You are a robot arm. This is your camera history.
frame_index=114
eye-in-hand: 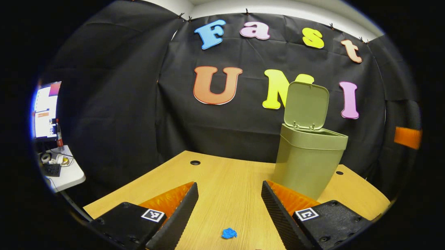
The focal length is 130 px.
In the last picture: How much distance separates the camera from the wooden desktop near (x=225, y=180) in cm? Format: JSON {"answer_cm": 47.8}
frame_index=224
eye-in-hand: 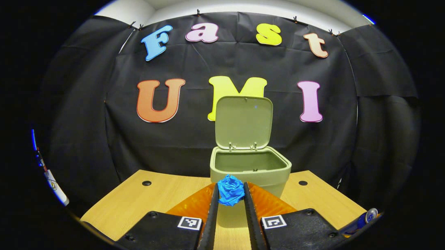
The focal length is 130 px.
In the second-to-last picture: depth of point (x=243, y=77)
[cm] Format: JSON {"answer_cm": 73.0}
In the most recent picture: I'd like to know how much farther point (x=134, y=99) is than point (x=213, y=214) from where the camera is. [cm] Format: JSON {"answer_cm": 60.6}
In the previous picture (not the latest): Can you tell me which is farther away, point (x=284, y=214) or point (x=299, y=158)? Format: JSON {"answer": "point (x=299, y=158)"}
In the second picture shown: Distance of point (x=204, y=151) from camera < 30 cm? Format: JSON {"answer": false}
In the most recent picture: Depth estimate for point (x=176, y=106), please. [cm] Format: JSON {"answer_cm": 72.1}
